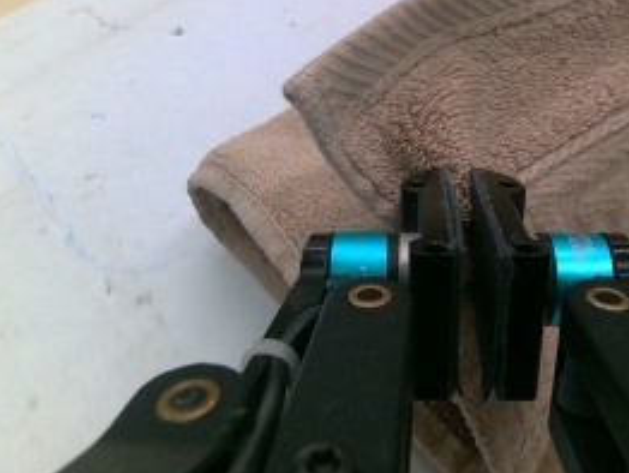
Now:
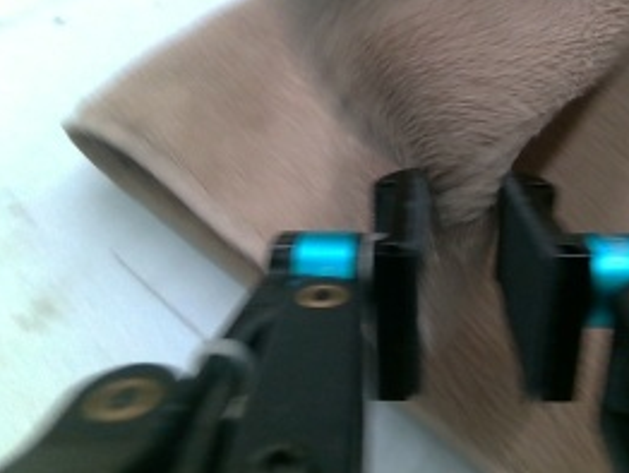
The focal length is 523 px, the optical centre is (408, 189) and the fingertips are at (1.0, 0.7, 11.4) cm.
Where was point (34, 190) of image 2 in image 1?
[158, 268]
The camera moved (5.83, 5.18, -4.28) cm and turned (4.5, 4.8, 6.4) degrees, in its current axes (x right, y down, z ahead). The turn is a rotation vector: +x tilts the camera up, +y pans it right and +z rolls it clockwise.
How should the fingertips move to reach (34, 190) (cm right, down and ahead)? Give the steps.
Same point in image 1: (158, 268)
Lens distortion: small
Without the rotation = (158, 268) rotated by (-4.5, -4.8, -6.4) degrees = (110, 347)
Parallax in y = 347 - 190 = 157 px
Pixels from centre = 347 - 189 = 158 px
Depth = (focal length * move down - pixels from centre * move ahead) / parallax = (523 * 5.18 - 158 * (-4.28)) / 157 = (2709.14 - (-676.24)) / 157 = 3385.38 / 157 = 21.6 cm
Right of the camera: about -15.6 cm
Down from the camera: about 0.0 cm
Offset = (right, down, depth) - fingertips = (-15.6, 0.0, 21.6) - (1.0, 0.7, 11.4) = (-16.6, -0.7, 10.2) cm
Would the fingertips close on that exact spot? no
